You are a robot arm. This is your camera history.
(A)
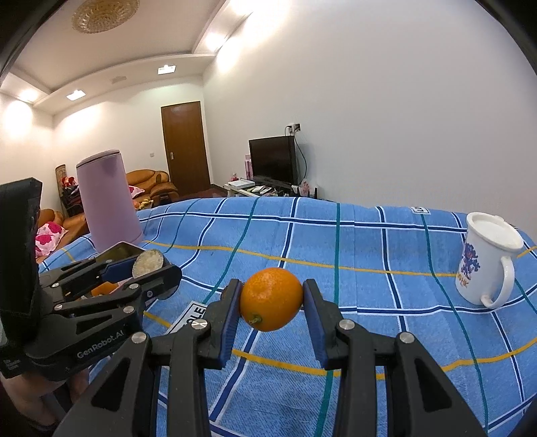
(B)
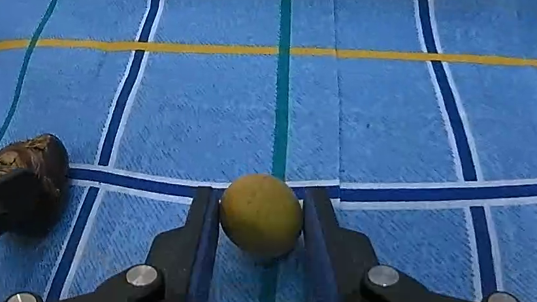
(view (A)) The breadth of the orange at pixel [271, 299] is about 0.037 metres.
